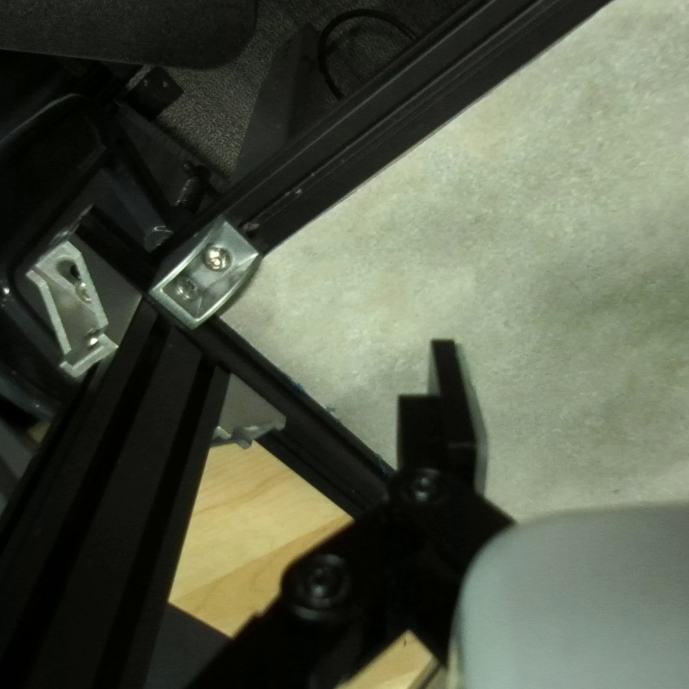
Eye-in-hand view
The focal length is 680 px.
<question>How far does the camera sit from the metal corner bracket? Answer in inches. Round it. Format: JSON</question>
<answer>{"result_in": 9}</answer>
<question>Let me know whether the metal corner bracket exceeds 1.8 in in width. Format: JSON</question>
<answer>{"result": false}</answer>
